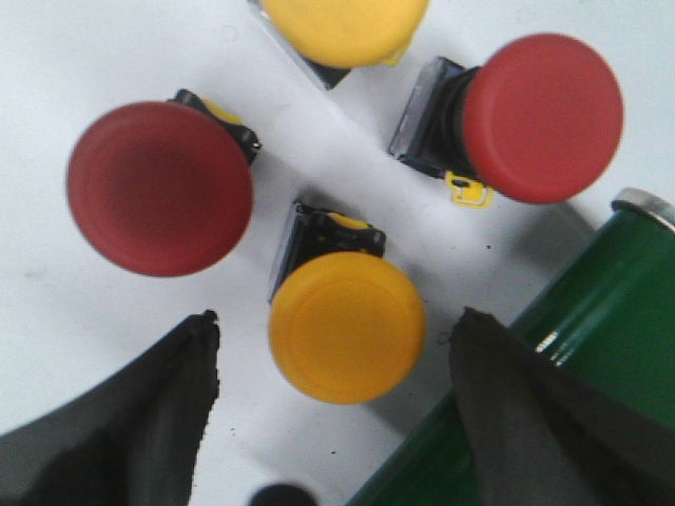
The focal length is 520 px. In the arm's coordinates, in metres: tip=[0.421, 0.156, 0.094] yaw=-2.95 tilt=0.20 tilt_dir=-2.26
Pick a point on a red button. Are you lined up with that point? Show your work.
Red button: pixel (160, 189)
Where the gripper would land: (330, 361)
Error right in the picture ≈ -0.038 m
Error up in the picture ≈ 0.041 m
Picture right, in the arm's axes = (cos(yaw), sin(yaw)) = (cos(-2.95), sin(-2.95)) = (-0.982, -0.190)
Picture up, in the arm's axes = (-sin(yaw), cos(yaw)) = (0.190, -0.982)
Move = error right × picture right + error up × picture up = -0.038 × (-0.982, -0.190) + 0.041 × (0.190, -0.982) = (0.045, -0.033) m
Goal = tip + move = (0.421, 0.156) + (0.045, -0.033) = (0.466, 0.123) m
Distance to move = √(0.045² + (-0.033)²) = 0.056 m
Lined up (within 0.02 m)? 0.056 ≥ 0.02, so no
